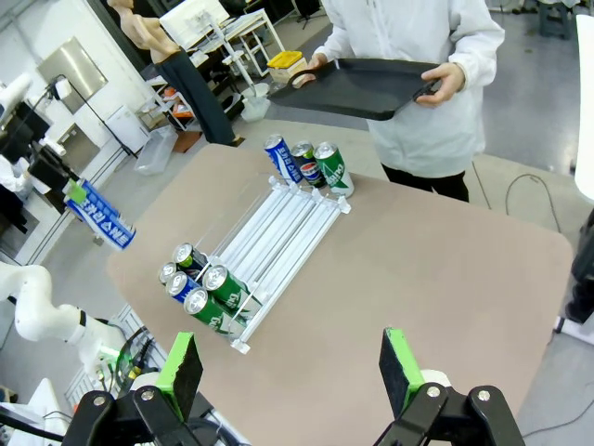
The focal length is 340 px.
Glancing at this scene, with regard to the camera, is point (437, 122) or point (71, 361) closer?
point (437, 122)

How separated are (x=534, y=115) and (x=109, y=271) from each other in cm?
247.8

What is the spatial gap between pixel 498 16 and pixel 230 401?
4.09m

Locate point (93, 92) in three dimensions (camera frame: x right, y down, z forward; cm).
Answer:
(-257.7, -175.5, 346.6)

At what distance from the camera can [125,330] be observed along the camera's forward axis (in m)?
1.00

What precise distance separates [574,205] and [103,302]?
3.33 meters

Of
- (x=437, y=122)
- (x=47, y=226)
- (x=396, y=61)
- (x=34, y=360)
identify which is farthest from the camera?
(x=47, y=226)

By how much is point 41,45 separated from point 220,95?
2.43 meters

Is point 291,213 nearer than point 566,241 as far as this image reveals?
No

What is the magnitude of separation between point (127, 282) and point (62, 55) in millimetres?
3865

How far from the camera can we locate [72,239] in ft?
11.34

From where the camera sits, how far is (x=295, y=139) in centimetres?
256.8

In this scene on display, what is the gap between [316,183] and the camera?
2.611 ft

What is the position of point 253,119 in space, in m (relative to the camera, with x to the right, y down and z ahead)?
(-0.409, -1.051, 3.033)

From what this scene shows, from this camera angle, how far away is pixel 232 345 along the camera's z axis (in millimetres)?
625

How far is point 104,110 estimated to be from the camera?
3663mm

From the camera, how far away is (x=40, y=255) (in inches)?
136.57

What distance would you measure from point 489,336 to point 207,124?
2.60 m

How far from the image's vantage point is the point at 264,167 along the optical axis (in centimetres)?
95.5

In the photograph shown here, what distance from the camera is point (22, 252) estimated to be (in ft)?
10.70

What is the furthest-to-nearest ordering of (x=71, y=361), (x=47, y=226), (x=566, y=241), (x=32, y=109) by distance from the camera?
(x=47, y=226) → (x=71, y=361) → (x=566, y=241) → (x=32, y=109)

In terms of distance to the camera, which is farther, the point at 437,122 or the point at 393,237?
the point at 437,122

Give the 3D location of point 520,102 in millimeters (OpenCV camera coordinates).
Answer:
(1542, -892, 1862)
